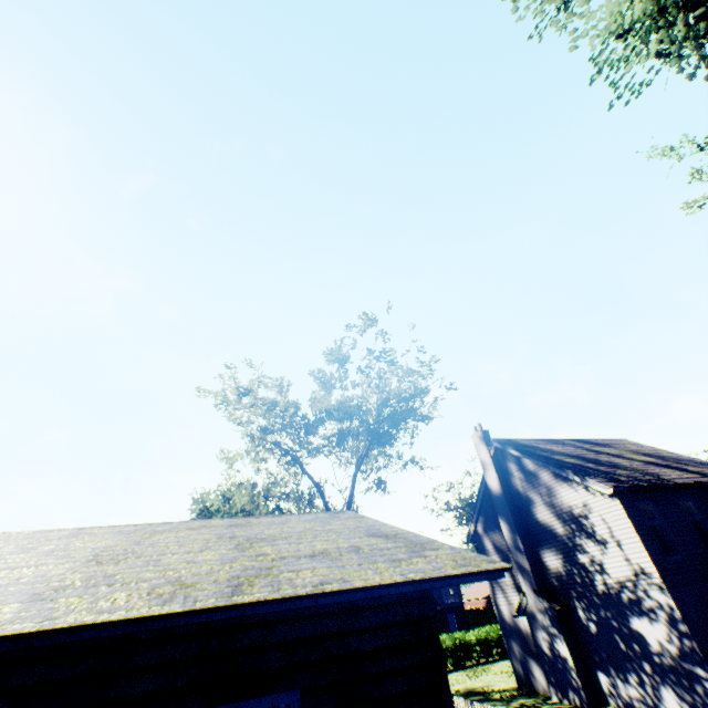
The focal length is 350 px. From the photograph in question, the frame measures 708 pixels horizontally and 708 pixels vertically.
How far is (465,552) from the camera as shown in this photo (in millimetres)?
5516

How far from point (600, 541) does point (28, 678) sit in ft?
59.4

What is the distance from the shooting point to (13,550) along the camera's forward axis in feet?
20.9

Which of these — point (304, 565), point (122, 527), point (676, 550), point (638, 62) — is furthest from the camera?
point (638, 62)

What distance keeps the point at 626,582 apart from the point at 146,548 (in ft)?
55.5

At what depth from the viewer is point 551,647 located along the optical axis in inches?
623

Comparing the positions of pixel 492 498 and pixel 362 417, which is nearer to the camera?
pixel 492 498

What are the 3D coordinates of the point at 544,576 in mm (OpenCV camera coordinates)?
(9231, 10783, 17125)

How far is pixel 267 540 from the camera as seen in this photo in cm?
675

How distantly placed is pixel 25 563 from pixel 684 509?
70.8 feet

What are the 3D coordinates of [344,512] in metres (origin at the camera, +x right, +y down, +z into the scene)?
(-0.28, 4.69, 10.47)

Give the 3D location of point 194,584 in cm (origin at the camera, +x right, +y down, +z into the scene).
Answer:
(-193, 278, 427)

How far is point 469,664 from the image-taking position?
2605cm

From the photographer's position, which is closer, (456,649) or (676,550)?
(676,550)

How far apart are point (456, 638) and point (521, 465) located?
1714 cm

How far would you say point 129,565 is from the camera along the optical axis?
5.16 m

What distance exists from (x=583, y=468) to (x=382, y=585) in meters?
16.1

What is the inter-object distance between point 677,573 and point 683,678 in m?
3.15

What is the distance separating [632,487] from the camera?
1426 centimetres

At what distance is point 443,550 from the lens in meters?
5.68

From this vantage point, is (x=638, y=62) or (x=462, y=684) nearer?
(x=638, y=62)

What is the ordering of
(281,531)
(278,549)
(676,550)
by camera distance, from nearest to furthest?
(278,549) < (281,531) < (676,550)

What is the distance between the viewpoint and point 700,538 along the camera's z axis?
14.8m
